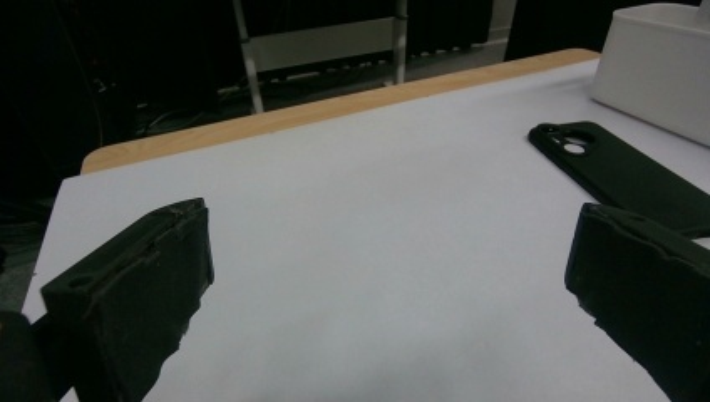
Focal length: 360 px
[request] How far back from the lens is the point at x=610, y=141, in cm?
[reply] About 34.1 centimetres
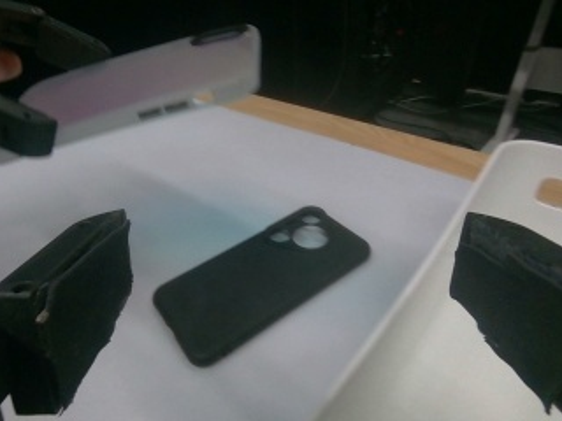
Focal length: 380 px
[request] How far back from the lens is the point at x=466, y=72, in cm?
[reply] About 156.2 centimetres
